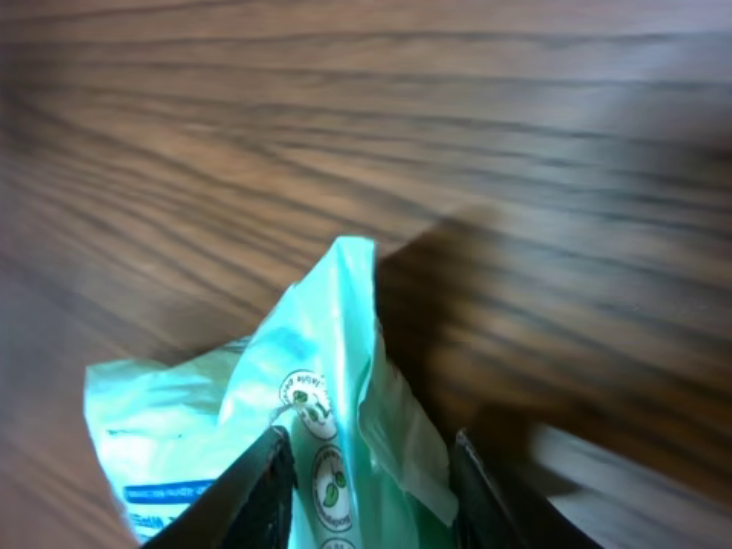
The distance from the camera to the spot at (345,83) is 11.4 cm.
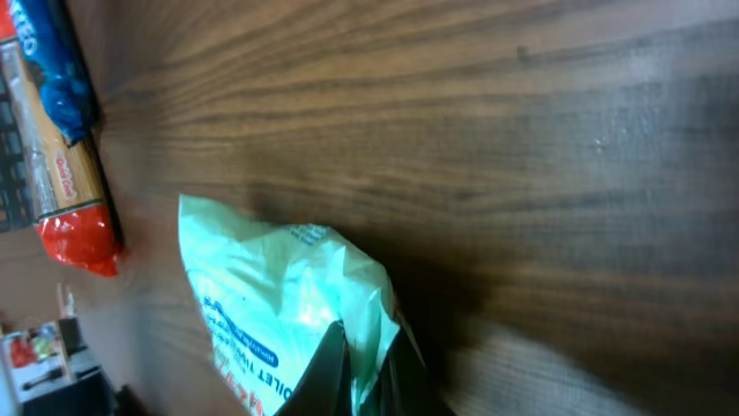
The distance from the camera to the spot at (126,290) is 40.0 cm.
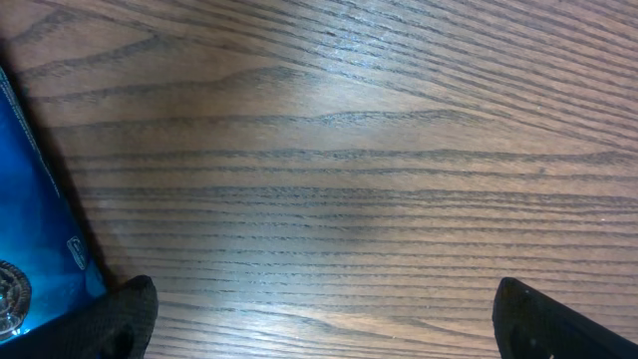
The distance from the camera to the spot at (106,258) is 15.3 cm.
